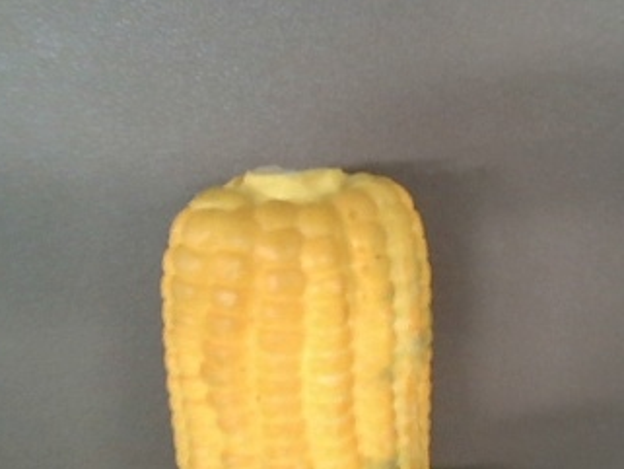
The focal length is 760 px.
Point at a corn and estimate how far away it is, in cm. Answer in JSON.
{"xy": [296, 271], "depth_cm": 12.1}
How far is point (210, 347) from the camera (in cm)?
12.4
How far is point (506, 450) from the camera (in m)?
0.176
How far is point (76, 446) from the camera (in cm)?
18.0
